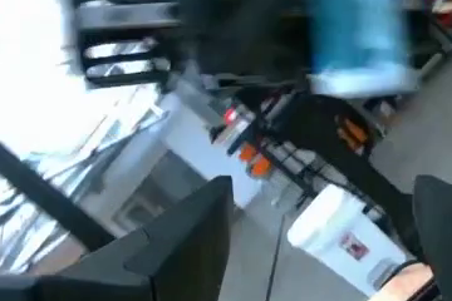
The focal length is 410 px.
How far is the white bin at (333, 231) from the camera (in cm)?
234.9
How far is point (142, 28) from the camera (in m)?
0.171
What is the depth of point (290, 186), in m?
2.768
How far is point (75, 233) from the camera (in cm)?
63.2
